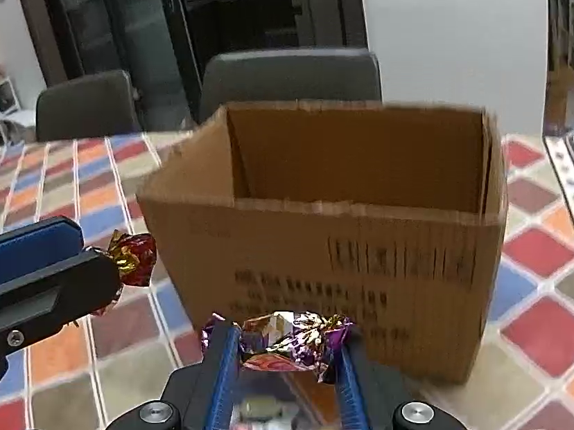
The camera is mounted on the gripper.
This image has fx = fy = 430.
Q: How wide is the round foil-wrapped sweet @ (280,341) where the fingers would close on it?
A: 1.7 centimetres
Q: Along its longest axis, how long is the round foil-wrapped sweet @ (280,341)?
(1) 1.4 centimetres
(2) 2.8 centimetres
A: (2) 2.8 centimetres
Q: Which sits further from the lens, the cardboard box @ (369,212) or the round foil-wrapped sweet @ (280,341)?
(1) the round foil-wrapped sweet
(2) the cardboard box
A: (2) the cardboard box
